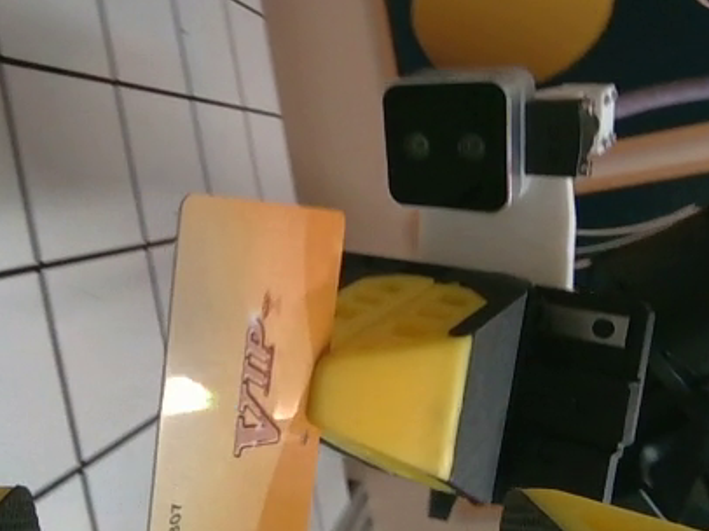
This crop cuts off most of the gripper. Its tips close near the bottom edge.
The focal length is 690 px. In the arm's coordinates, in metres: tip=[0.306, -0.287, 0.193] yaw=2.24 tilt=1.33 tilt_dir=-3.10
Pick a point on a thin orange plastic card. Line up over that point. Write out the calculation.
Thin orange plastic card: pixel (219, 371)
Going straight down, the gripper lands: left of the image
Offset right in the image: about 0.020 m
Offset up in the image: about 0.029 m
Image right, in the arm's axes = (cos(yaw), sin(yaw)) = (cos(2.24), sin(2.24)) = (-0.620, 0.784)
Image up, in the arm's axes = (-sin(yaw), cos(yaw)) = (-0.784, -0.620)
Move = offset right * image right + offset up * image up = 0.020 * (-0.620, 0.784) + 0.029 * (-0.784, -0.620) = (-0.035, -0.002) m
New position = tip + move = (0.306, -0.287) + (-0.035, -0.002) = (0.271, -0.289) m
Distance to move = sqrt((-0.035)^2 + (-0.002)^2) = 0.035 m
Lined up before moving (within 0.02 m)? 0.035 >= 0.02, so no
